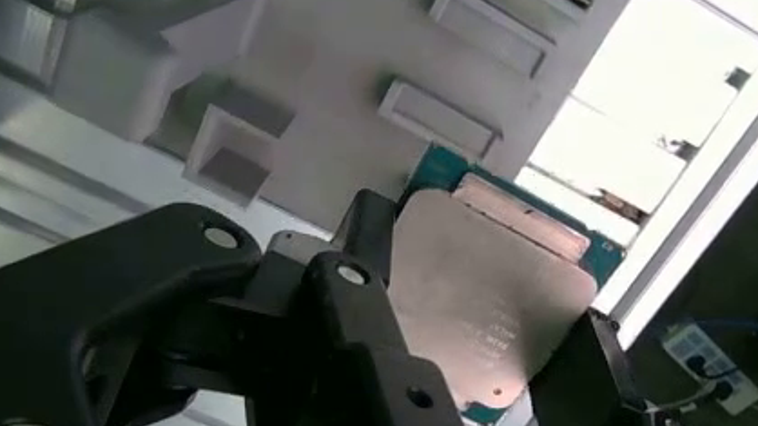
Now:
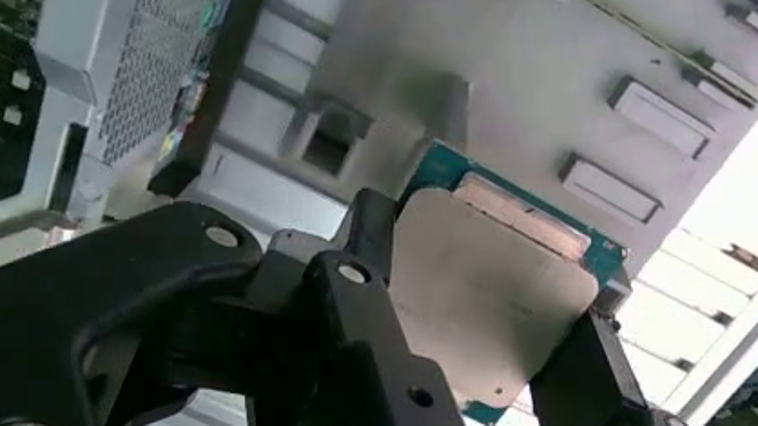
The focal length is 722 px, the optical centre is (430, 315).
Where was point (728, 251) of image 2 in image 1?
[595, 197]
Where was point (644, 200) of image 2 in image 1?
[479, 130]
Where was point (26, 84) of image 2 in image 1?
out of view
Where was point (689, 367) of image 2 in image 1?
hidden
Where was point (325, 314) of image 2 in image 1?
on the gripper
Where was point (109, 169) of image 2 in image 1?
out of view
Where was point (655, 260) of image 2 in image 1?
hidden
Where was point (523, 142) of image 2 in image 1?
[334, 62]
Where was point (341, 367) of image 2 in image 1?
on the gripper
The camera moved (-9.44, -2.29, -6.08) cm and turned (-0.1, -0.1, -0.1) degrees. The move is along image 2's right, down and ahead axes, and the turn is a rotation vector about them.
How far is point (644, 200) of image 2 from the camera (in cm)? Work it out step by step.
In image 1: (479, 130)
Lens distortion: small
Without the rotation = (479, 130) rotated by (0.1, 0.1, 0.1) degrees = (481, 129)
Disparity in x = 481 - 644 = -163 px
Pixels from centre = 481 - 430 = 51 px
Depth = (focal length * move right - pixels from centre * move ahead) / disparity = (722 * (-9.44) - 51 * (-6.08)) / (-163) = (-6815.68 - (-310.08)) / (-163) = -6505.6 / (-163) = 39.9 cm
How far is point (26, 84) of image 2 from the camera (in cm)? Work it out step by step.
In image 1: out of view, so can't triangulate
Depth by eye ~ 35.7 cm
